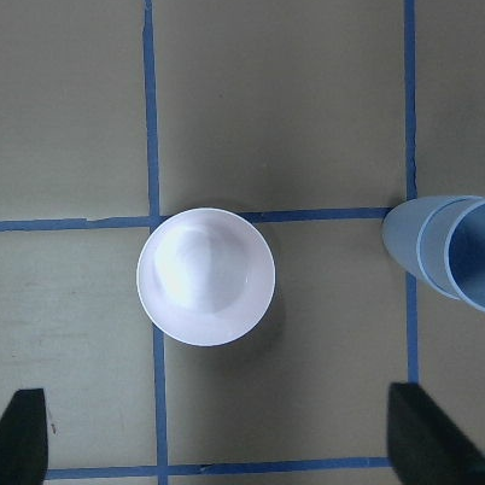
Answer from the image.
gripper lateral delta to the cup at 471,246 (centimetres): right 24.1
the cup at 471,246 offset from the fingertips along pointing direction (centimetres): 31.6
